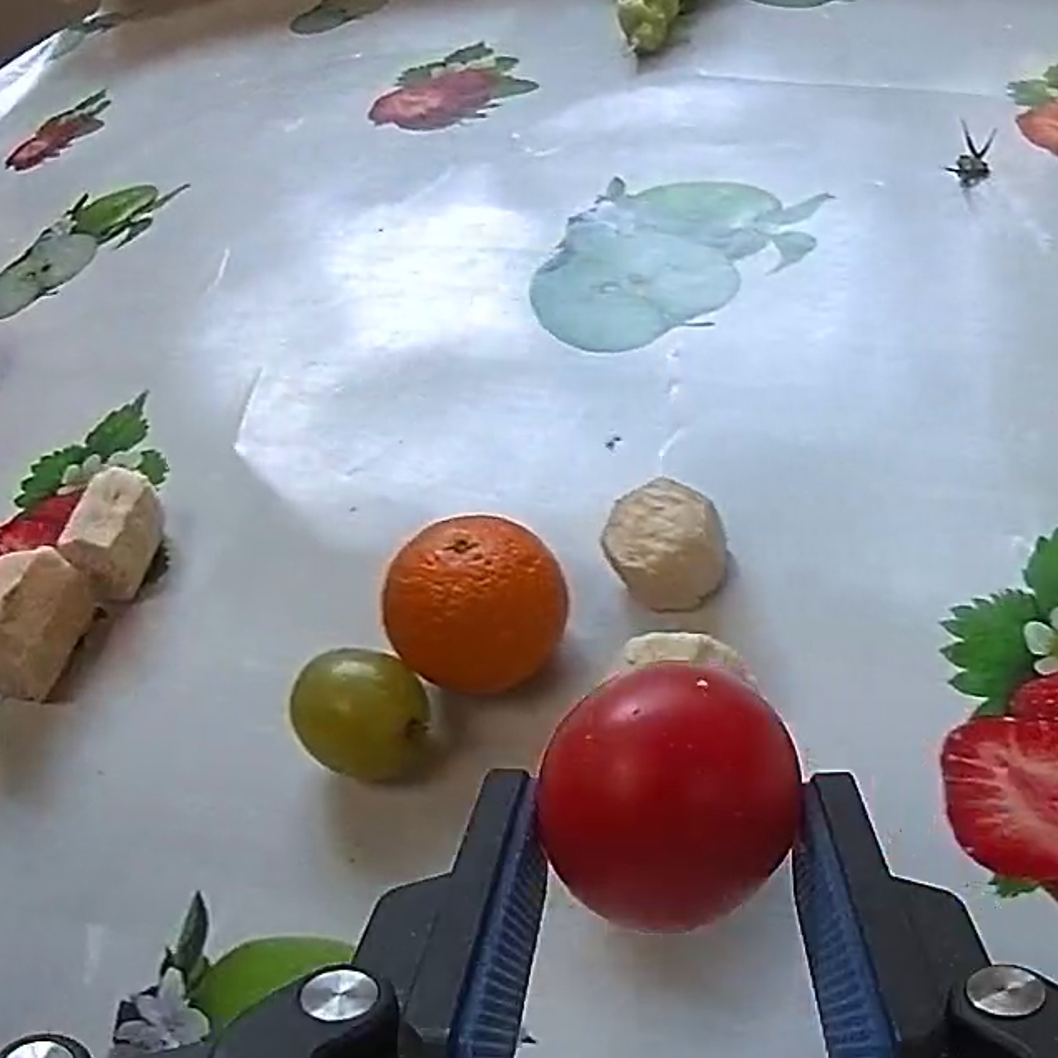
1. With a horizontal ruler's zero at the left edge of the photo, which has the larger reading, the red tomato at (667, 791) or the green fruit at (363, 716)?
The red tomato
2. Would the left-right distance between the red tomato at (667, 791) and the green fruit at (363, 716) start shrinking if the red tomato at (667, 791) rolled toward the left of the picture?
Yes
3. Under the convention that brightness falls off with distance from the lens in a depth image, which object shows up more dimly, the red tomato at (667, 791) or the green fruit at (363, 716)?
The green fruit
